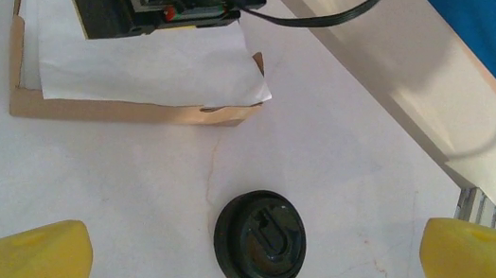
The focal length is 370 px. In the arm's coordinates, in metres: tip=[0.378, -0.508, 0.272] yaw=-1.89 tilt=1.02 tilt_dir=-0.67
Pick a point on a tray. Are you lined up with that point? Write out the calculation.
Tray: at (17, 62)
Spot straight below the gripper: (103, 277)
Offset right in the picture ~ -0.090 m
Offset up in the picture ~ 0.136 m
Picture right, in the arm's axes = (cos(yaw), sin(yaw)) = (cos(-1.89), sin(-1.89)) = (-0.314, -0.949)
Picture up, in the arm's axes = (-sin(yaw), cos(yaw)) = (0.949, -0.314)
Move = offset right * picture right + offset up * picture up = -0.090 * (-0.314, -0.949) + 0.136 * (0.949, -0.314) = (0.157, 0.043) m
New position = tip + move = (0.378, -0.508) + (0.157, 0.043) = (0.535, -0.465) m
Distance to move = sqrt(0.157**2 + 0.043**2) = 0.163 m
Lined up (within 0.02 m)? 0.163 >= 0.02, so no
